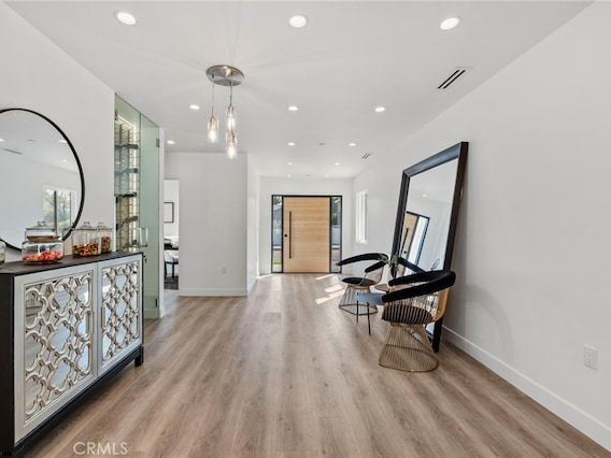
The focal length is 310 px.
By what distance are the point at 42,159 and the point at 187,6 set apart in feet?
4.68

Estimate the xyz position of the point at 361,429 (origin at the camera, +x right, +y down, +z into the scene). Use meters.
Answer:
(0.34, 1.23, 1.89)

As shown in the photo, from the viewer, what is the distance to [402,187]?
14.8ft

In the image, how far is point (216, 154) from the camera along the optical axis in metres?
5.21

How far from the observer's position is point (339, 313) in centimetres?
445

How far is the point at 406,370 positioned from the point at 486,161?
6.46 feet

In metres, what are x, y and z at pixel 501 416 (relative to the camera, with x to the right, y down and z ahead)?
(1.28, 1.23, 2.06)

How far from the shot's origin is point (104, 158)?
2748 millimetres

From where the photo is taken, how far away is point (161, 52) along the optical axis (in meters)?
2.23

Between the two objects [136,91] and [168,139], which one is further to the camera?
[168,139]

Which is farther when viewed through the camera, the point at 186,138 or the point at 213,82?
the point at 186,138

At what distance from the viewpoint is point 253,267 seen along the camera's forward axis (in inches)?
248

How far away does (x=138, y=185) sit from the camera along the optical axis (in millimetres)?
3647

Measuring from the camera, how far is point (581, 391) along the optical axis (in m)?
1.93

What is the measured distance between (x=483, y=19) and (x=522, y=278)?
182 centimetres

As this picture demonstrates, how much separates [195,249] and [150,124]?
2184 millimetres

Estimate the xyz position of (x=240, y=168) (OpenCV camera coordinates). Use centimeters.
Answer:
(-114, -105, 525)

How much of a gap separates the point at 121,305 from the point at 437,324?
284 centimetres

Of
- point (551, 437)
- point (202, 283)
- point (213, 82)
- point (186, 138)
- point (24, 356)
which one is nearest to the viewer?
point (24, 356)

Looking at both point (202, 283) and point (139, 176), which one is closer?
point (139, 176)

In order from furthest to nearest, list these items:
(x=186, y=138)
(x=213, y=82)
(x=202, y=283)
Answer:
(x=202, y=283) → (x=186, y=138) → (x=213, y=82)

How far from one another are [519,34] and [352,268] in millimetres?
6388

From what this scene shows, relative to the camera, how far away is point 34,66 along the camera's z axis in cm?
198
